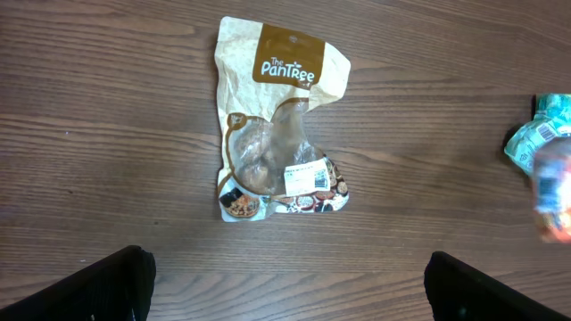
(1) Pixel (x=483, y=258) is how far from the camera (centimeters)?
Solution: 43.2 cm from the camera.
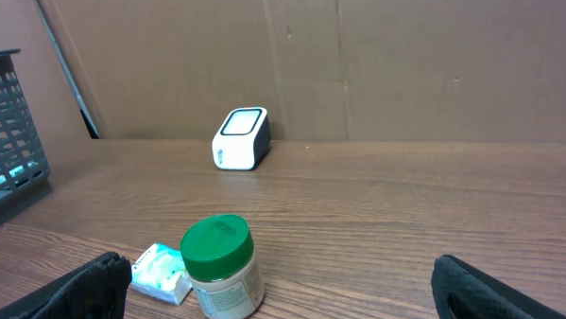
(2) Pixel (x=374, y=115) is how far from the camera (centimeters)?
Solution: 60.0 cm from the camera.
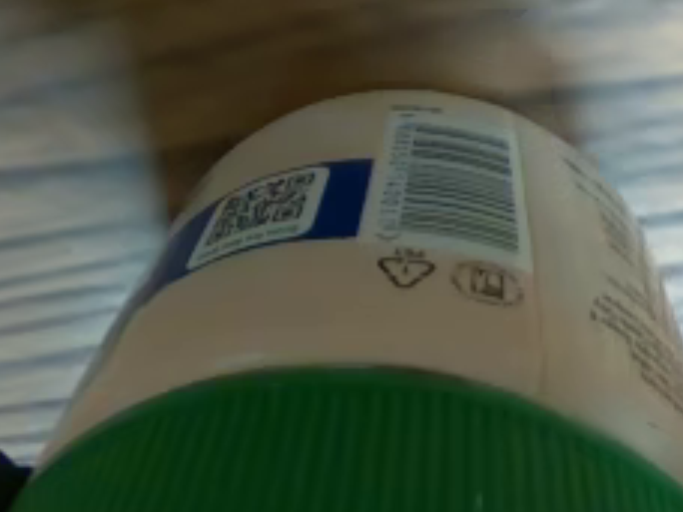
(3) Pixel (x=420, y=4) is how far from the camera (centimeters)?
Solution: 12.5 cm from the camera.
